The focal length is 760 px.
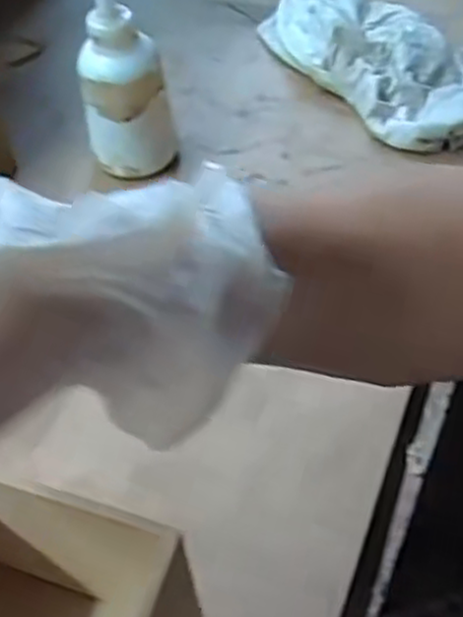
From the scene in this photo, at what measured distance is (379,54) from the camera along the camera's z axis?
1.825 ft

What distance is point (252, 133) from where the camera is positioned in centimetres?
56.0

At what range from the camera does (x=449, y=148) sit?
1.736 ft

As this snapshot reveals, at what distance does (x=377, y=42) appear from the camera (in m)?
0.558

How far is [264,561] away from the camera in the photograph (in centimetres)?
36.3

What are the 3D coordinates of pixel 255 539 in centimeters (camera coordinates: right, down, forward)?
(1.1, 10.6, 36.7)

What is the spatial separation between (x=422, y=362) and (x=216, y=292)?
0.118m

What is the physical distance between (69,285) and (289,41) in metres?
0.500

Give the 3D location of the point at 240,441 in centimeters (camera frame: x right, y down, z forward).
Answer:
(0.4, 6.3, 37.9)

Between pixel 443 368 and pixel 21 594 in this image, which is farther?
pixel 21 594

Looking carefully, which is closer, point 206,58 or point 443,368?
point 443,368

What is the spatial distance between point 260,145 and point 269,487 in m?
0.273

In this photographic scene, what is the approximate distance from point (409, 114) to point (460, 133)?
4.1 centimetres

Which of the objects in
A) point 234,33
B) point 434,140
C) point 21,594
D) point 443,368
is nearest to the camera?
point 443,368

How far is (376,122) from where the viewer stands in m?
0.538

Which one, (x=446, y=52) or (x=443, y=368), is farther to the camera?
(x=446, y=52)

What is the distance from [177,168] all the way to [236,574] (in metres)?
0.295

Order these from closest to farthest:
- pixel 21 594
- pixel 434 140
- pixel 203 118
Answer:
pixel 21 594
pixel 434 140
pixel 203 118

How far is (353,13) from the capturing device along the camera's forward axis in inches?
22.77

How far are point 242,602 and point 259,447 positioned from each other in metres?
0.068

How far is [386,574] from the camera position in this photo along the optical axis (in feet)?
1.223

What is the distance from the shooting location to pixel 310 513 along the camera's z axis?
1.213ft

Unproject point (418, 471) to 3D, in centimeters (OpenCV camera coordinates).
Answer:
(9.5, 8.2, 40.2)
